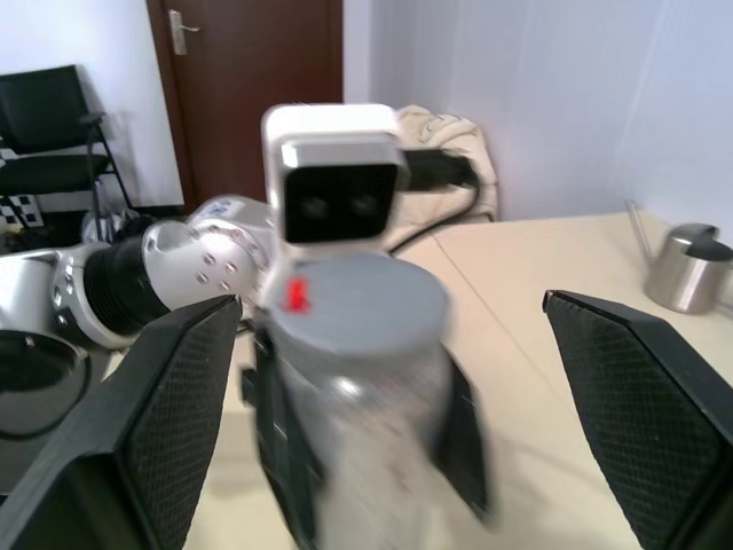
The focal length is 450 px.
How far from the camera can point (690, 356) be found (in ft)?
0.221

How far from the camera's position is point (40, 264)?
0.250 metres

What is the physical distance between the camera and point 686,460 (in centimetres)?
6.0

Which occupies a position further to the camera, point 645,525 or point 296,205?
point 296,205

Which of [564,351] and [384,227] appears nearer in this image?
[564,351]

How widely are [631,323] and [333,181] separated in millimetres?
94

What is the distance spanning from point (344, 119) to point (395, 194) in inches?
1.17

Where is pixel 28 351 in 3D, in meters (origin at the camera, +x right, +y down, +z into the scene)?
(-0.171, 0.042, 0.232)

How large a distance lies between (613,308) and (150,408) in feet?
0.257

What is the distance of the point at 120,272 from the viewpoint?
0.232m

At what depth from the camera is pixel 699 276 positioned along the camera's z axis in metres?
0.502

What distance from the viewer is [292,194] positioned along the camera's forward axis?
143 mm

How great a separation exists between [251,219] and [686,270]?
51.0 centimetres

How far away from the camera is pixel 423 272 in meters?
0.142

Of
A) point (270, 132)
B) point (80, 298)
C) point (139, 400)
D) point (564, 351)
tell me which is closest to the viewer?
point (139, 400)

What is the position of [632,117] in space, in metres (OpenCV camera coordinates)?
(0.491, -0.274, 0.792)

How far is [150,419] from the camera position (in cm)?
6.0

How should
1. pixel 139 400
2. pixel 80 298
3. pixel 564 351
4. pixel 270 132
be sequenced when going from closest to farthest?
pixel 139 400
pixel 564 351
pixel 270 132
pixel 80 298

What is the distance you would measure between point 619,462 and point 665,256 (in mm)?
559

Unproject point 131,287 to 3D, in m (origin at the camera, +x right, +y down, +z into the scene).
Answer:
(-0.117, 0.008, 0.232)

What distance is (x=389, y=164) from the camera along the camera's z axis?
0.472 feet

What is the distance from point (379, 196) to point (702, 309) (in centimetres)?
54.3
